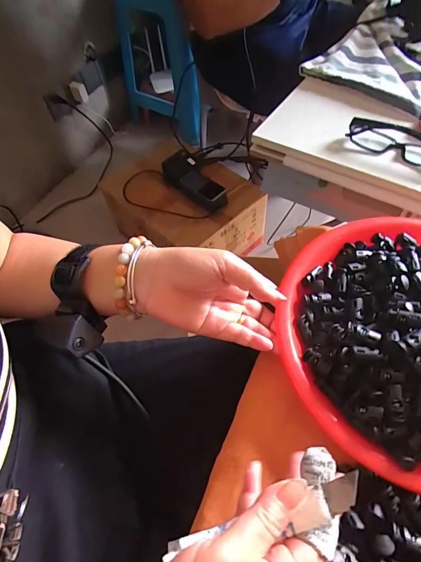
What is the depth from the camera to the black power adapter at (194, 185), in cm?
88.1
